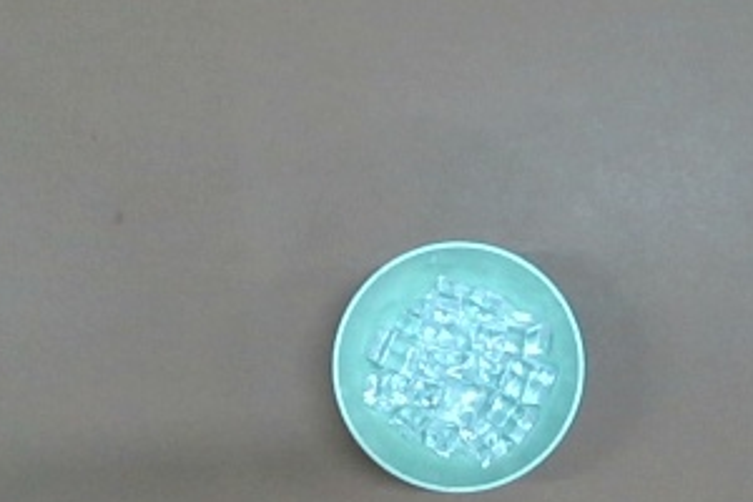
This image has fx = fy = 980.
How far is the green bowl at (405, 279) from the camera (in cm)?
53.9
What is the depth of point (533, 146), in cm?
56.3
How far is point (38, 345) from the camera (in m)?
0.578
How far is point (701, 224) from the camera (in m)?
0.564
